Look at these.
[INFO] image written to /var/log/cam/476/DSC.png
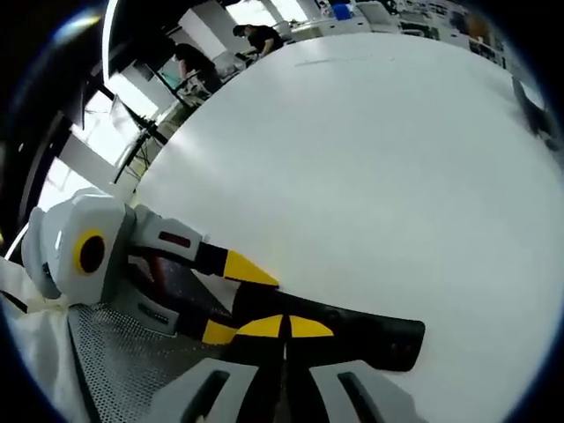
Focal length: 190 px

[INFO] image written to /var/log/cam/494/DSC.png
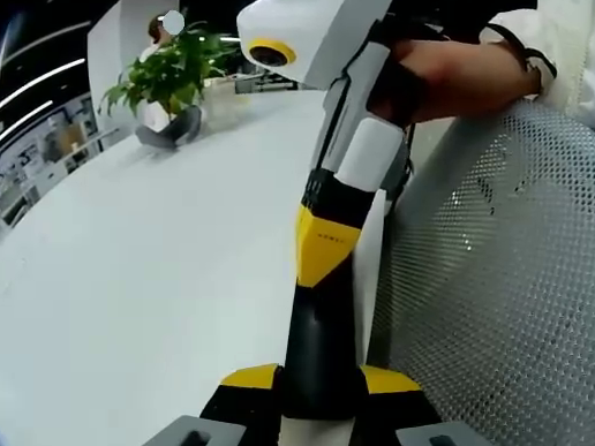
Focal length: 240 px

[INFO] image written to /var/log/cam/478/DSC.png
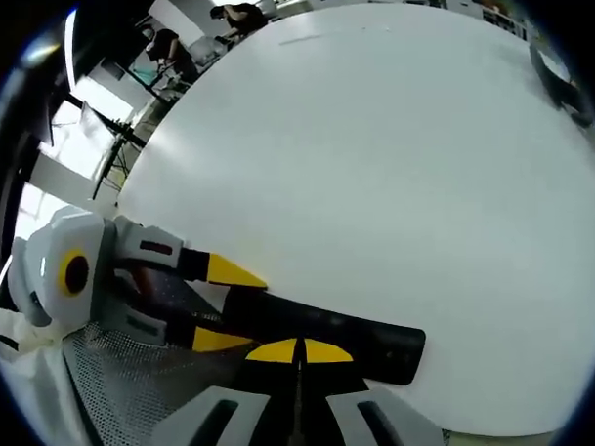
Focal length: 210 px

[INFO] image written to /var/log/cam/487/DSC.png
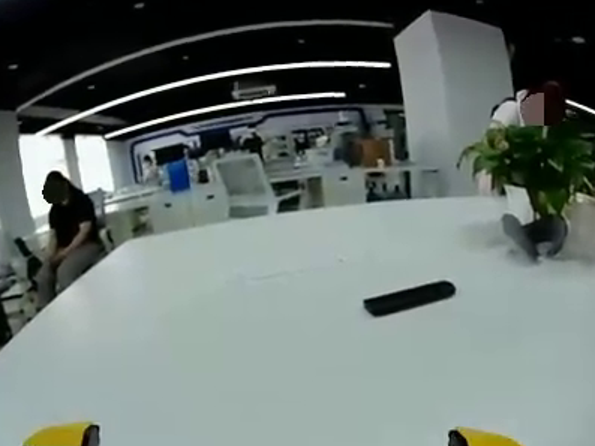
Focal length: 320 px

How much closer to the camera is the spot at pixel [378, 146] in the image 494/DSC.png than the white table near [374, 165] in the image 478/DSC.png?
7.1 cm.

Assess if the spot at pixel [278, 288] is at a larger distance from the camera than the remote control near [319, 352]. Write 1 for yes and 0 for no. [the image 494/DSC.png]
1

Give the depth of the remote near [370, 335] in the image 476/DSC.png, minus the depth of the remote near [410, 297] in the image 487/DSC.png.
-34.3 cm.

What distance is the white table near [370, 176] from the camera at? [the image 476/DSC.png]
About 16.1 cm.

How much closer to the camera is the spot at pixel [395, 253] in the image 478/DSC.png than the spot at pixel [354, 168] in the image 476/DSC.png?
4.2 cm.

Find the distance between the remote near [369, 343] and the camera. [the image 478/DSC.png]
About 10.4 cm.

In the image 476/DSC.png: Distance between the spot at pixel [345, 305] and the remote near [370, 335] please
About 3.3 cm.

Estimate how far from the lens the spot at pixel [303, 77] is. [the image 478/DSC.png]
About 27.1 cm.

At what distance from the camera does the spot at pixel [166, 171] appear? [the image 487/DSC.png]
About 329.6 cm.

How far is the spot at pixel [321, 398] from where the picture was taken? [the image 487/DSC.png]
About 27.3 cm.

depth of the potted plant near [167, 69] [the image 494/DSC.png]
About 45.7 cm.

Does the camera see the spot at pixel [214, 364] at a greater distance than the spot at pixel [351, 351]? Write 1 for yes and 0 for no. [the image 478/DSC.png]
1

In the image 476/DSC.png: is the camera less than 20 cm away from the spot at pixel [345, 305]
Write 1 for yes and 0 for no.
1

